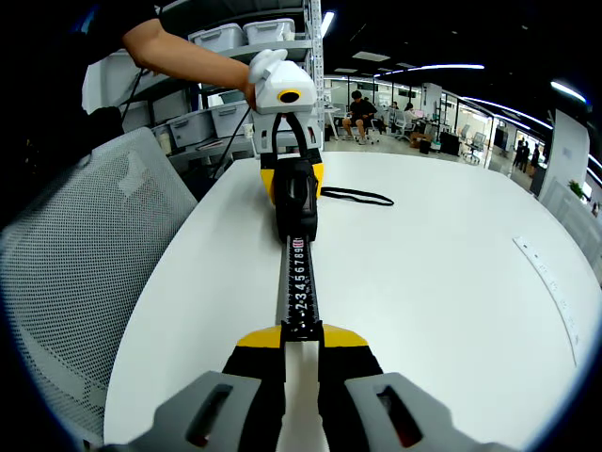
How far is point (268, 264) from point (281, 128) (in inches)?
43.67

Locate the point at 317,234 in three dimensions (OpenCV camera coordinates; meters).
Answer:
(0.016, 0.001, 0.245)

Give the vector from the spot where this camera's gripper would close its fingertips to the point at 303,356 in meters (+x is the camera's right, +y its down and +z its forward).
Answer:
(-0.005, 0.030, 0.003)

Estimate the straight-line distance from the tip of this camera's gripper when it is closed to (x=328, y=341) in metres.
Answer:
0.043

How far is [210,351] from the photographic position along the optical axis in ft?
0.418

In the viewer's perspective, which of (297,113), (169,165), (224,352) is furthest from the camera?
(169,165)

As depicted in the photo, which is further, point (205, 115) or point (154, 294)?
point (205, 115)

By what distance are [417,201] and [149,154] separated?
0.481 meters

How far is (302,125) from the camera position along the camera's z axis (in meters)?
0.246

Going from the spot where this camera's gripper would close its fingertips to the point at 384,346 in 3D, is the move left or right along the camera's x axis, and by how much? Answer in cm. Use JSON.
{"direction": "right", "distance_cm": 5.8}

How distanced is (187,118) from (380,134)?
4.781 m

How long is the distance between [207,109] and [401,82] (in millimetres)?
6029

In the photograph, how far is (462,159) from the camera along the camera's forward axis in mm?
3279

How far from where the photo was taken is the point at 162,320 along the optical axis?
0.477ft

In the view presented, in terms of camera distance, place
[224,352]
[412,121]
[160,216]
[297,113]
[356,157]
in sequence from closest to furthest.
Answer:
[224,352] → [297,113] → [160,216] → [356,157] → [412,121]

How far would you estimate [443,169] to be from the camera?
0.470 meters

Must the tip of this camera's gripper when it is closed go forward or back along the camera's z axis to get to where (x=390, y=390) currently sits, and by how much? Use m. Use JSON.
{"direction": "back", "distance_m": 0.079}

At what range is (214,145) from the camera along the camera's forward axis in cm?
100.2

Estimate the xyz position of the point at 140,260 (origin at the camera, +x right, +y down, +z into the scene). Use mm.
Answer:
(-240, 40, 217)

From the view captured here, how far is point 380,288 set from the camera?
0.174 m

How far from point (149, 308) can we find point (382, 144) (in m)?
4.466

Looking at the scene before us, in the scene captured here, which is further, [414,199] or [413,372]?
[414,199]

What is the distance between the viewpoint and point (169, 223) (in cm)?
28.5

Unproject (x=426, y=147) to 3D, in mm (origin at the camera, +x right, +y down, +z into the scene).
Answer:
(2661, -1865, 3444)

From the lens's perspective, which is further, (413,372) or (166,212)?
(166,212)

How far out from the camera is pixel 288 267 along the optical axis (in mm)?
170

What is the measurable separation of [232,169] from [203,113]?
3.297ft
